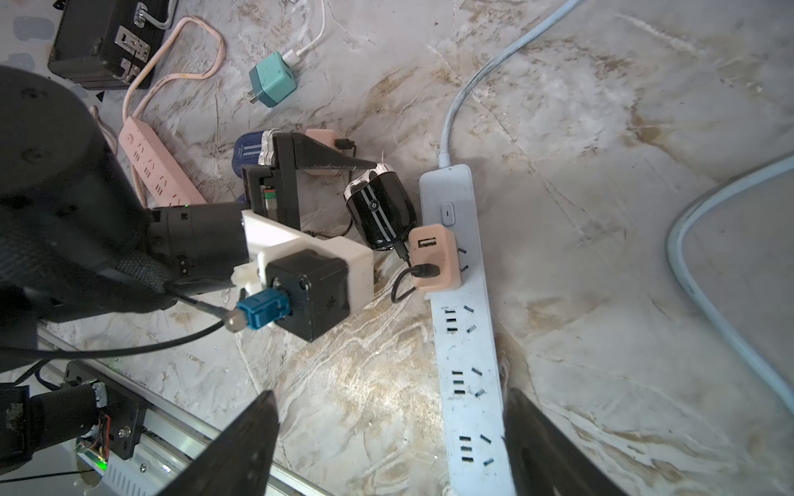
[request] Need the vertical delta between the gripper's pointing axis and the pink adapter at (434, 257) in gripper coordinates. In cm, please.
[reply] up by 0.2 centimeters
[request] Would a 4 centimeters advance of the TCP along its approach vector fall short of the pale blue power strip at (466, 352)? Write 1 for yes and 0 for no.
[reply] 1
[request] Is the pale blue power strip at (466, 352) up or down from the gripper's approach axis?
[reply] down
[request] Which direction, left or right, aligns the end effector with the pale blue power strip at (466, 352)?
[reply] right
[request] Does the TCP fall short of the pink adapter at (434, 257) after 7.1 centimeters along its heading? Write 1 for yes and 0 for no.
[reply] 1
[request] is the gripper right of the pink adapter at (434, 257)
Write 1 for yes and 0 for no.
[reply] 0
